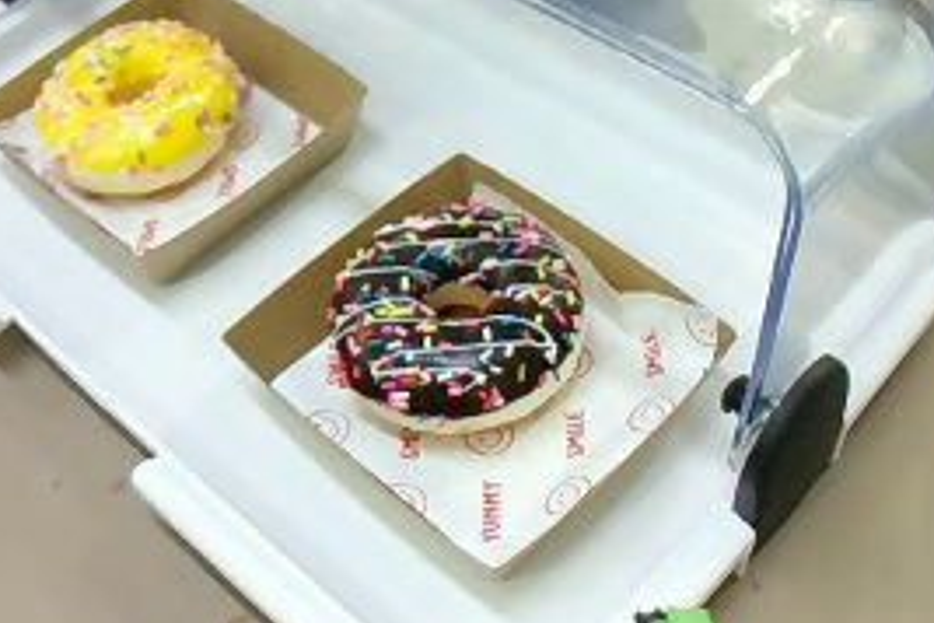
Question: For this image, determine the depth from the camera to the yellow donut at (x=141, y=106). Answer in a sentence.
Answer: The estimated depth of the yellow donut at (x=141, y=106) from the camera is 548 mm.

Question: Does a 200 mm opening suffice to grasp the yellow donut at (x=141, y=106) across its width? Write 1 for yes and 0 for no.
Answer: 1

